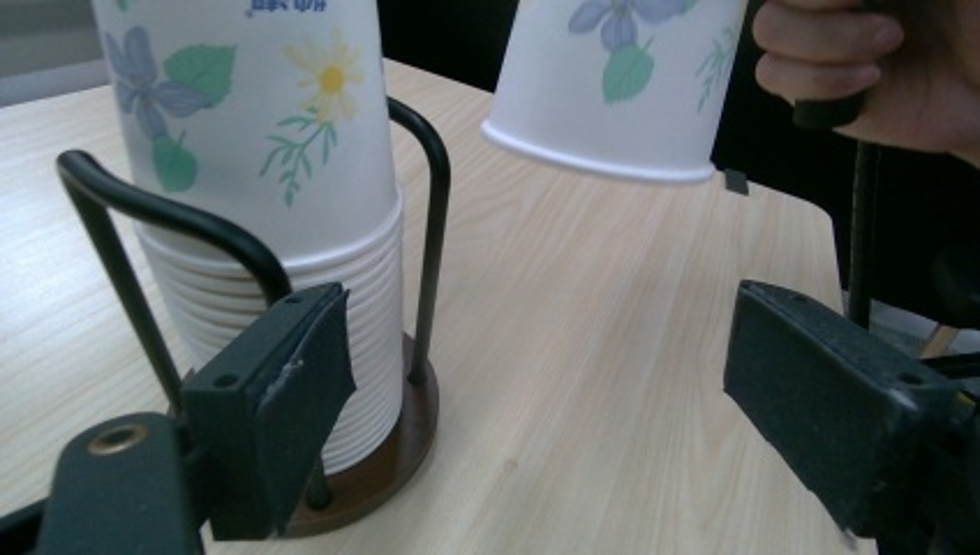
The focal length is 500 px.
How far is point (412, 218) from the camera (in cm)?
34.6
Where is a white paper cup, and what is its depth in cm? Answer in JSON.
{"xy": [618, 65], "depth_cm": 12.1}
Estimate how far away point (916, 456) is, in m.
0.062
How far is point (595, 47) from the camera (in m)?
0.121
